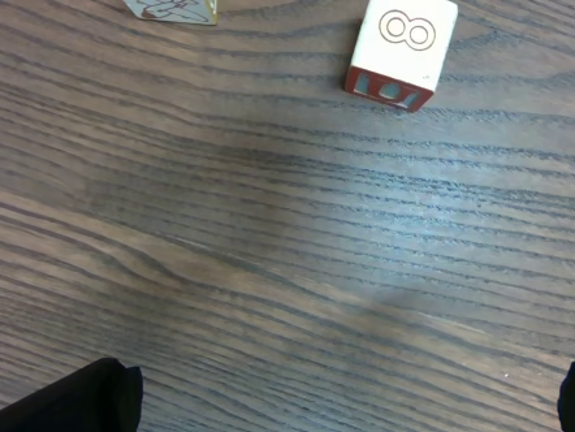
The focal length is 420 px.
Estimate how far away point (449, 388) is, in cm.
17.7
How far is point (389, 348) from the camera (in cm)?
17.5
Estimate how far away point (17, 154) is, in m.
0.164
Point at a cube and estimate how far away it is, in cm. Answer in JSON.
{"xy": [406, 30], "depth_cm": 14.2}
